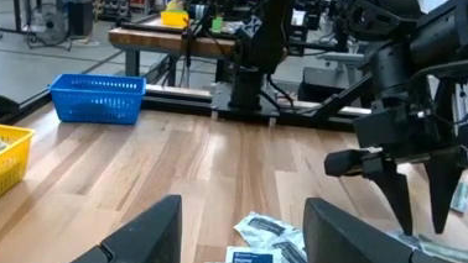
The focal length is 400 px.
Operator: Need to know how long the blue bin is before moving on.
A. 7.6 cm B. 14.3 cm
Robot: B
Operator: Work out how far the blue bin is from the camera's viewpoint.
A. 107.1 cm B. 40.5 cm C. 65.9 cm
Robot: C
